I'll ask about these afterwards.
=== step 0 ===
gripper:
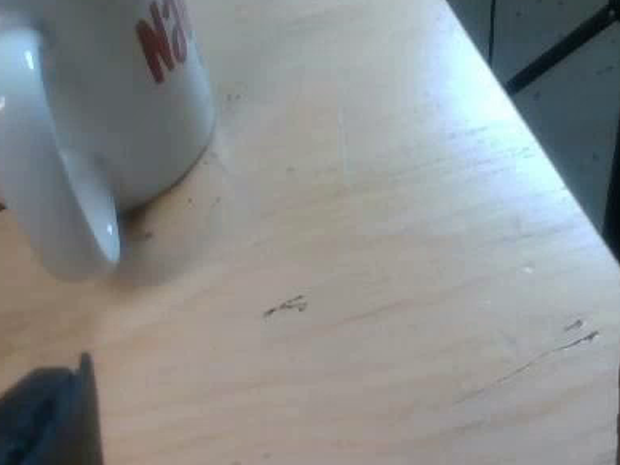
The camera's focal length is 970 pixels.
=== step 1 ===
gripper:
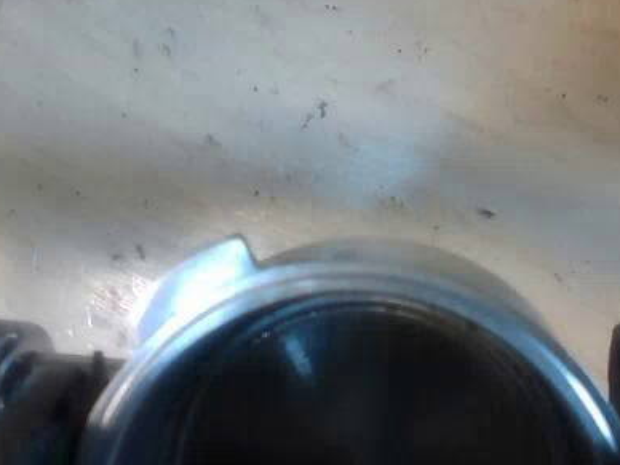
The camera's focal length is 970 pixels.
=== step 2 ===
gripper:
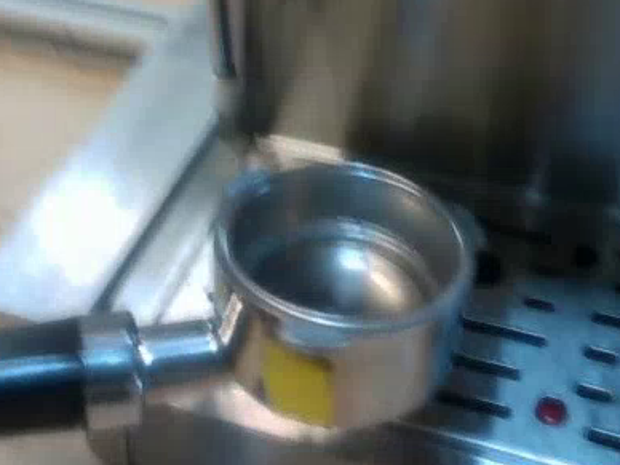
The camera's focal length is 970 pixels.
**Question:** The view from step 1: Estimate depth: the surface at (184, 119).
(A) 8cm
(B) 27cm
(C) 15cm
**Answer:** B

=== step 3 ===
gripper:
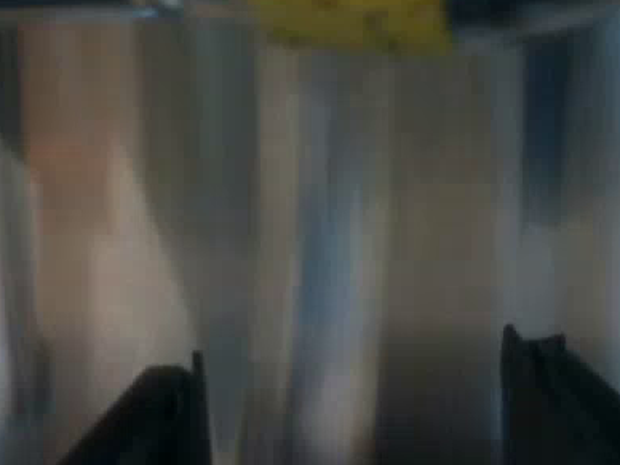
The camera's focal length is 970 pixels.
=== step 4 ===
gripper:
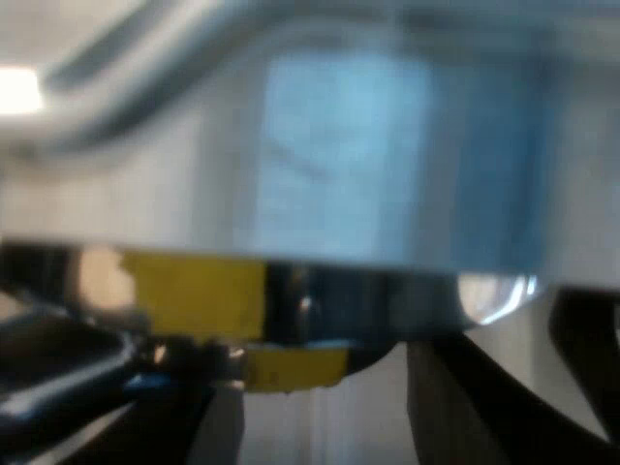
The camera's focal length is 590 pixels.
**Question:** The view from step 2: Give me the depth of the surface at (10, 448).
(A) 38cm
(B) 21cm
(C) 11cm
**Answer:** A

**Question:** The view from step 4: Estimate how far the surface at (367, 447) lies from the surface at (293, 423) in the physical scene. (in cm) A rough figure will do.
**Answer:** 2cm

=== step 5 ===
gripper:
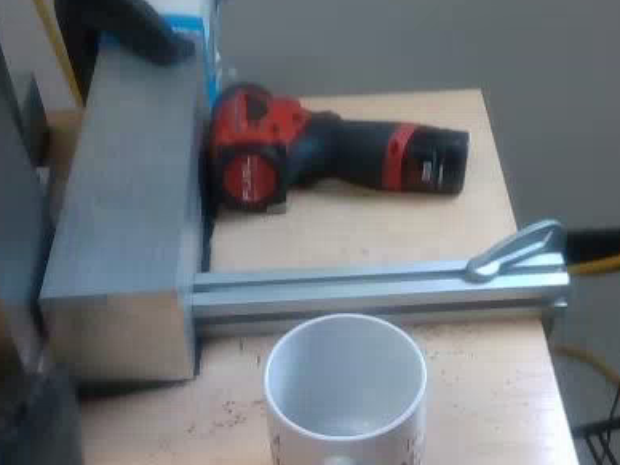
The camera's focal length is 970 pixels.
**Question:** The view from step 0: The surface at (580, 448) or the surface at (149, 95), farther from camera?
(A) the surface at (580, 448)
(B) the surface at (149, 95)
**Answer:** B

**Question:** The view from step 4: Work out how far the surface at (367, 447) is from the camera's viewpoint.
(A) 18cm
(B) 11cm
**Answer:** A

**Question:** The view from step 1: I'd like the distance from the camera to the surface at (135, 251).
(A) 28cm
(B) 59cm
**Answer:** A

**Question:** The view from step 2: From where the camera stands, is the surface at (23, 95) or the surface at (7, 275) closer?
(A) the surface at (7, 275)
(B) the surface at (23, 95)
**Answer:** A

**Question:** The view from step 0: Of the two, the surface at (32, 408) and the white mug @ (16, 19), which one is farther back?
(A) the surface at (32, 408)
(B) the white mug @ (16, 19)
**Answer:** B

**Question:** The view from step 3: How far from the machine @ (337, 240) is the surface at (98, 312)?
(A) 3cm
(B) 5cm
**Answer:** B

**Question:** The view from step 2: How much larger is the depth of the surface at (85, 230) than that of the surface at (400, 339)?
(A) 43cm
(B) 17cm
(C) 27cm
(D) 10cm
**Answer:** B

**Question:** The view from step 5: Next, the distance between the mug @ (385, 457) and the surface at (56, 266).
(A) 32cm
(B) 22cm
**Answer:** B

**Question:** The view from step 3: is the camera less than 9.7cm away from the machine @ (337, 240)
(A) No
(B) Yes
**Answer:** A

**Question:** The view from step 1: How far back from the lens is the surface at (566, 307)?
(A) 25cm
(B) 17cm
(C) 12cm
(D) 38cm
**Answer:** A

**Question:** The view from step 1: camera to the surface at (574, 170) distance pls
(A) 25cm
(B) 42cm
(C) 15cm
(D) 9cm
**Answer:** A

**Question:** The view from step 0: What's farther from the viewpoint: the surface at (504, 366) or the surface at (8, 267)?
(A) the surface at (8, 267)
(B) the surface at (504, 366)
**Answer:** A

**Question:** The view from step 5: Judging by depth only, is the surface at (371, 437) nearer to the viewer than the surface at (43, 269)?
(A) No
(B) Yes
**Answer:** B

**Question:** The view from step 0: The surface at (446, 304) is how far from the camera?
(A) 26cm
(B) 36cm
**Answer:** A

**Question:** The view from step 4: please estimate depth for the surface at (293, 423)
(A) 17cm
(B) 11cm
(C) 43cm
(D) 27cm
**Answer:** A

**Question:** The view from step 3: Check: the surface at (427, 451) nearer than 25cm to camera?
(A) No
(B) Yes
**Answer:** B

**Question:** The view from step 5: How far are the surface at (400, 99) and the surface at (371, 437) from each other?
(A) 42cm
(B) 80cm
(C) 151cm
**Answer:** A

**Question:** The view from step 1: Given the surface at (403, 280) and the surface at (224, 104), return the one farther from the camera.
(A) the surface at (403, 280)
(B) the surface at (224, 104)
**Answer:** B

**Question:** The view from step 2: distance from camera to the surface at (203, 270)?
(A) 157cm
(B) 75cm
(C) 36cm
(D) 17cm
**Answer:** C

